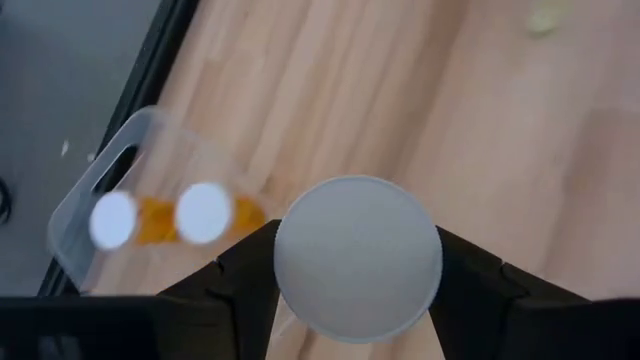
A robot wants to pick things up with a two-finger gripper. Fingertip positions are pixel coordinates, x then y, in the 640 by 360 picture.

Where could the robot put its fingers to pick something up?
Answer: [[217, 257], [230, 174]]

